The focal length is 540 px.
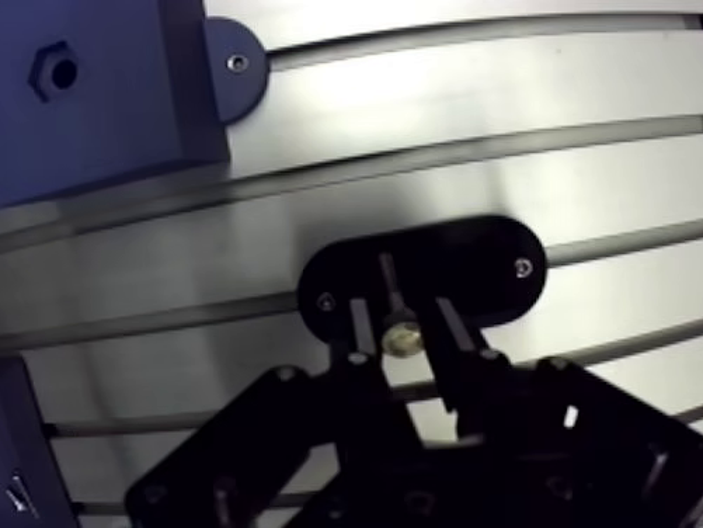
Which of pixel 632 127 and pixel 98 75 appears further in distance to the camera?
pixel 632 127

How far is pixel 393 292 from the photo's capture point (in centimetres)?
19.1

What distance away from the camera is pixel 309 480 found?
0.243 meters

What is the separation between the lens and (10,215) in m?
0.217

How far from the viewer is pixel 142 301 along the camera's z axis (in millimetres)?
225

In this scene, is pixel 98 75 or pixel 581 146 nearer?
pixel 98 75

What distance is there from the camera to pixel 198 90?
17.4 cm

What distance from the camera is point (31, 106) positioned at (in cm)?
14.1

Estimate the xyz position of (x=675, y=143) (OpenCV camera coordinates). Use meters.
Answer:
(0.152, -0.056, 0.214)

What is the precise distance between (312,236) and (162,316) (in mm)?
79

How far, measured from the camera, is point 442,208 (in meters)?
0.220

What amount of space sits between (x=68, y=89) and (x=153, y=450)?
175 millimetres

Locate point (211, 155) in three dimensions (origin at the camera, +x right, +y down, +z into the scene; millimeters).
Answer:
(-48, -38, 179)

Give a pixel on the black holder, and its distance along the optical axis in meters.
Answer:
(487, 268), 0.212 meters

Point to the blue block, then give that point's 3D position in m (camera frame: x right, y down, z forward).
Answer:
(122, 134), at (-0.066, -0.038, 0.144)

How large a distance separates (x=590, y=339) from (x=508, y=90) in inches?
4.59

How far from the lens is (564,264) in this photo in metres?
0.226

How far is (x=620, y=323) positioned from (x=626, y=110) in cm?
9.7

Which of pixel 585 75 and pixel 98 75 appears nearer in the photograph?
pixel 98 75
